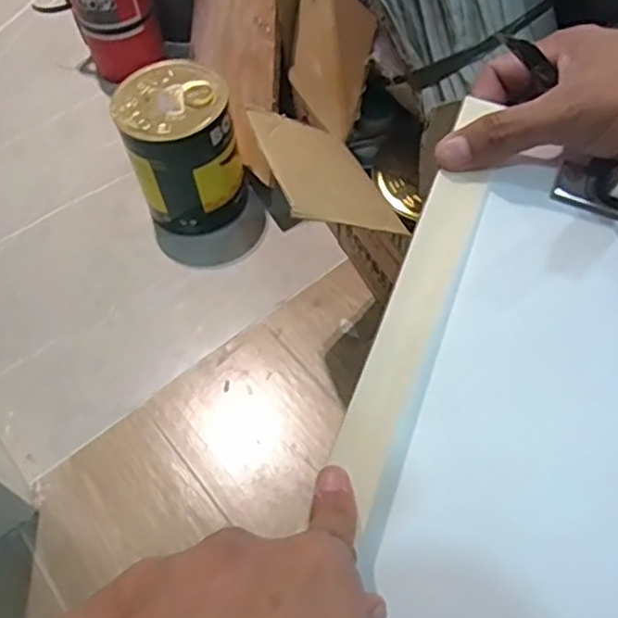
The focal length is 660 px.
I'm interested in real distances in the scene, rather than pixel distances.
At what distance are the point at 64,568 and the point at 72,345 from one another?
1.016 feet

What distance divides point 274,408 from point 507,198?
609mm

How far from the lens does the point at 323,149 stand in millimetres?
768

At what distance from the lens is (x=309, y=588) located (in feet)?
0.544

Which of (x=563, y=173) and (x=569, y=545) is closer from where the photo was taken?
(x=569, y=545)

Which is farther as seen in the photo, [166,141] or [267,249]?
[267,249]

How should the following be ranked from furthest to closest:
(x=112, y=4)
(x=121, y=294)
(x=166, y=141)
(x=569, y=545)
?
1. (x=112, y=4)
2. (x=121, y=294)
3. (x=166, y=141)
4. (x=569, y=545)

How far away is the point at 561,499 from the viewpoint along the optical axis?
273mm

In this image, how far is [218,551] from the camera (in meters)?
0.170

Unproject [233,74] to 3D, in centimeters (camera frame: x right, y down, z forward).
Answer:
(-11.3, -35.4, 100.3)

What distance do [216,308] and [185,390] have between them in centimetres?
14.3

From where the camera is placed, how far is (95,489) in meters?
0.829

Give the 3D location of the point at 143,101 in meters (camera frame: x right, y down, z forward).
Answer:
(-0.231, -0.289, 0.923)

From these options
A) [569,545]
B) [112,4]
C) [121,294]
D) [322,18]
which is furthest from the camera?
[112,4]

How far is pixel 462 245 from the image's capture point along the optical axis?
30.9 cm

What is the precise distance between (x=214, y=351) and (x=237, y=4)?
501 mm

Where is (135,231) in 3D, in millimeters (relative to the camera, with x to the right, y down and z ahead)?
(-274, -123, 1046)

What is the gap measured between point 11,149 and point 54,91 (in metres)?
0.153

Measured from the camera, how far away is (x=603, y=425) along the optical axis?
0.281m

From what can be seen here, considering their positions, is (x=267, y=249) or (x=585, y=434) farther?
(x=267, y=249)

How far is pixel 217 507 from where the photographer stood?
810 millimetres

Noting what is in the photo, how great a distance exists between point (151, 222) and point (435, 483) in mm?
864

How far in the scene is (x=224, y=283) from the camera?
100.1 centimetres
